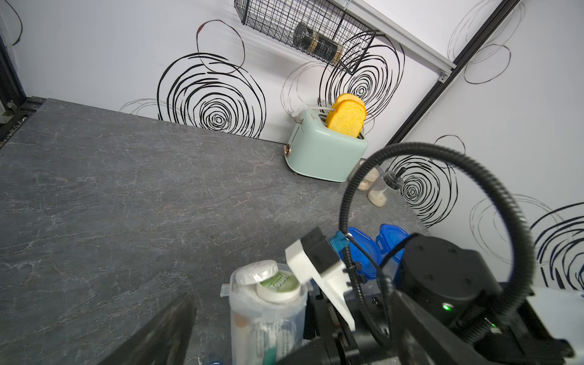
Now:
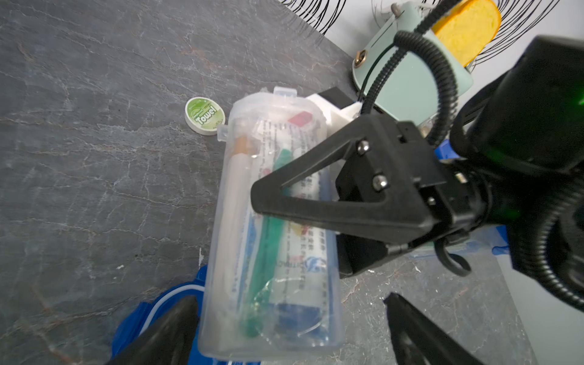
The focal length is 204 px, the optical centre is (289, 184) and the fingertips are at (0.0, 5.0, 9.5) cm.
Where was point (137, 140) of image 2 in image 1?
[140, 295]
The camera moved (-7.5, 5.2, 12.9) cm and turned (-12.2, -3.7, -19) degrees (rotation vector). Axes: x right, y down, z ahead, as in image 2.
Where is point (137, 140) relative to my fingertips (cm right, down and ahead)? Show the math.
Match in image 1: (140, 295)
Lens distortion: small, but non-square pixels can throw off triangulation
Depth by eye ≈ 20.5 cm
Right of the camera ≈ -15.3 cm
Down from the camera ≈ -4.2 cm
Offset = (right, down, depth) - fingertips = (-15.3, -4.2, 20.5) - (0.0, 5.0, 9.5) = (-15.3, -9.2, 11.0) cm
Between the fingers? no
